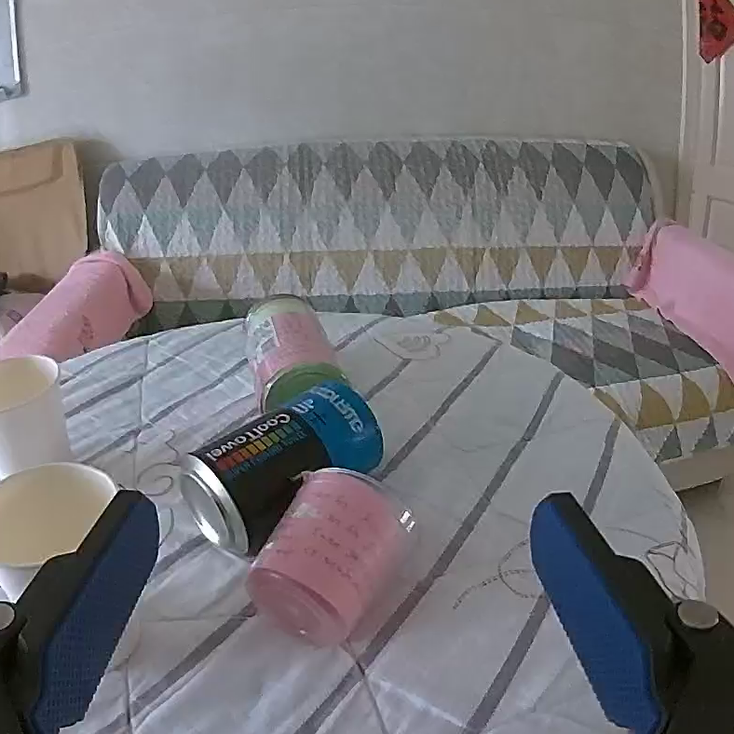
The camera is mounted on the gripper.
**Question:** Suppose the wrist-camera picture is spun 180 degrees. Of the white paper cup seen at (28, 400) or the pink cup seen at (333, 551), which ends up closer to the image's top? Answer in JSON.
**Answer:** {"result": "the pink cup"}

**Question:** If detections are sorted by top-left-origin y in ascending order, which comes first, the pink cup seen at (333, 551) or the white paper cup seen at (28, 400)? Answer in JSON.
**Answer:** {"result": "the white paper cup"}

